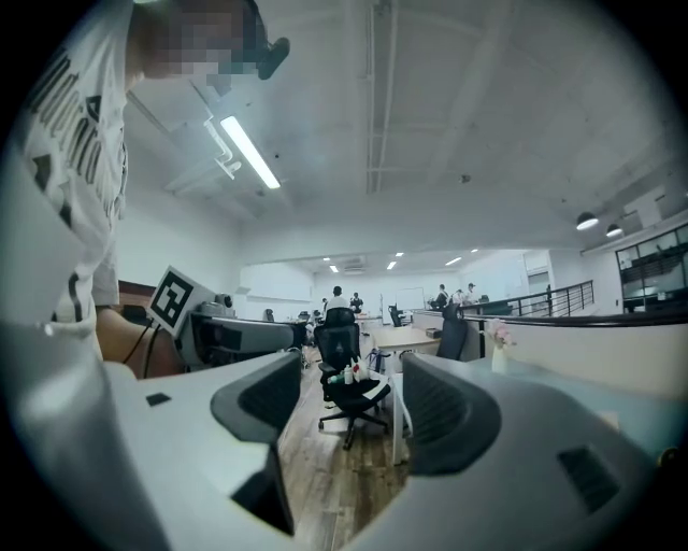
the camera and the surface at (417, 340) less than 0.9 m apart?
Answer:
no
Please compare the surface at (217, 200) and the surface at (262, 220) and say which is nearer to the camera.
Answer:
the surface at (217, 200)
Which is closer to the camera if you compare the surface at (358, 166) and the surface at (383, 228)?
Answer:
the surface at (358, 166)
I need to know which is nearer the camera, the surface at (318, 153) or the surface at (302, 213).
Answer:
the surface at (318, 153)
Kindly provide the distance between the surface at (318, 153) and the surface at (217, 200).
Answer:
2.10 m
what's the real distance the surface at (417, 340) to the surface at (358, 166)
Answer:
2.65 m
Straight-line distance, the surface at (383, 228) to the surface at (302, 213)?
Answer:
1.66 m
